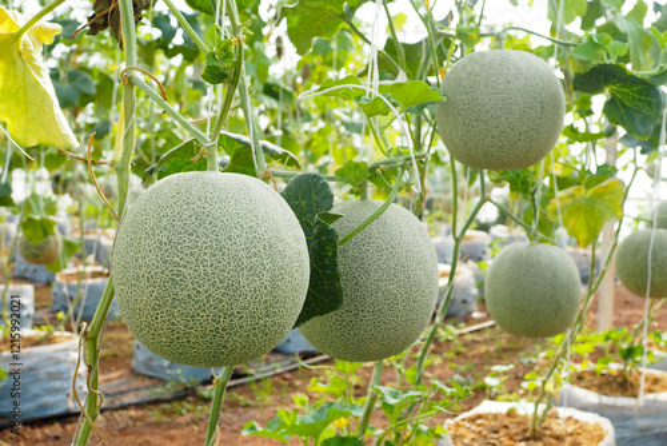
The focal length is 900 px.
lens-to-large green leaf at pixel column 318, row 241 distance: 684 millimetres
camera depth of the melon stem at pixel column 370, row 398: 1000 millimetres
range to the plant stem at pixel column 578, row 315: 1333 millimetres
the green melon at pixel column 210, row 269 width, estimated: 140 millimetres
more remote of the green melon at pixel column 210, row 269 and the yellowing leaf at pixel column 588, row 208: the yellowing leaf
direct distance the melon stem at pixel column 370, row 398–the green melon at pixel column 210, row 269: 434 millimetres
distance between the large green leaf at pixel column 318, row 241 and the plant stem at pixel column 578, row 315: 760 millimetres
